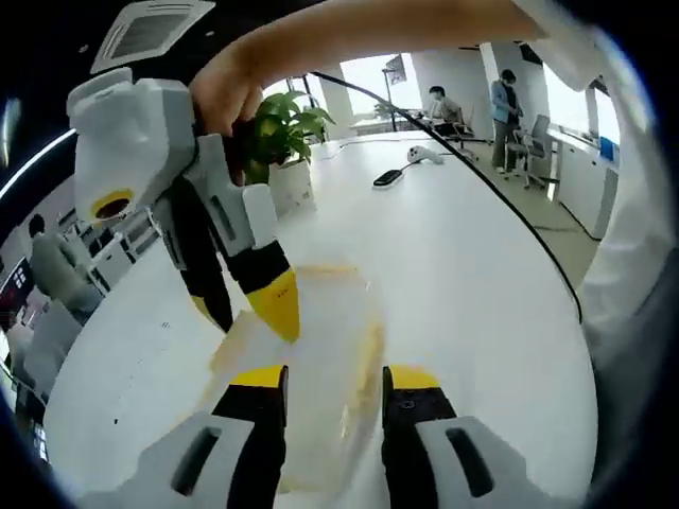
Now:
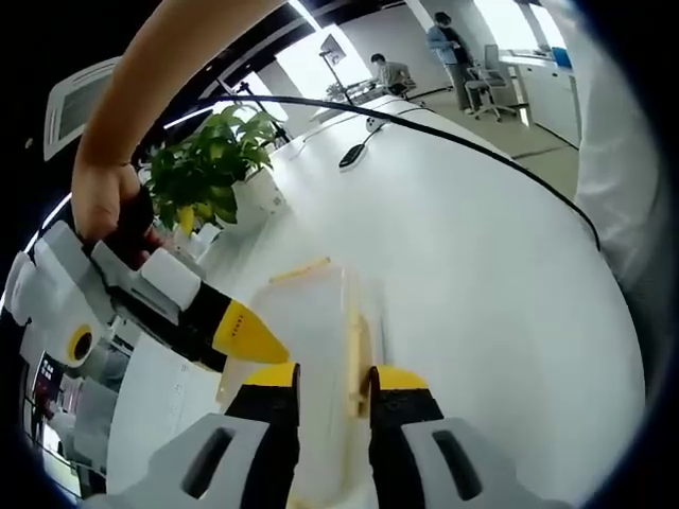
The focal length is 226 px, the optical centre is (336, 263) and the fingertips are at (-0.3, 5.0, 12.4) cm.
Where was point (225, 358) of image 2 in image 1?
[232, 322]
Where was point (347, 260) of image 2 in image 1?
[364, 272]
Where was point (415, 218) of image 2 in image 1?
[434, 255]
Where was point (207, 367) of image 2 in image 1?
[215, 322]
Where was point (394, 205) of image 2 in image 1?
[417, 237]
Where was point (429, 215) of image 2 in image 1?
[446, 256]
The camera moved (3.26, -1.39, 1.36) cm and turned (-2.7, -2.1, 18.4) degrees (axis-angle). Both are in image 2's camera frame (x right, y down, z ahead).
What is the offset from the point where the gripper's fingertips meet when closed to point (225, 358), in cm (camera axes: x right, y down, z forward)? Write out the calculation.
In image 1: (232, 322)
Lens distortion: too large to triangulate
Depth by eye ≈ 15.5 cm
Right of the camera ≈ -9.0 cm
Down from the camera ≈ 7.8 cm
From the fingertips = (right, down, depth) - fingertips = (-9.0, 7.8, 15.5) - (-0.3, 5.0, 12.4) = (-8.7, 2.8, 3.1) cm
Is that point where the fingertips would close? no
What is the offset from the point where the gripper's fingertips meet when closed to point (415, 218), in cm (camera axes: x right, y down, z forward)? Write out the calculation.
In image 1: (434, 255)
Lens distortion: too large to triangulate
Depth by eye ≈ 27.1 cm
Right of the camera ≈ 10.1 cm
Down from the camera ≈ -5.6 cm
From the fingertips = (right, down, depth) - fingertips = (10.1, -5.6, 27.1) - (-0.3, 5.0, 12.4) = (10.4, -10.6, 14.7) cm
Is that point where the fingertips would close? no
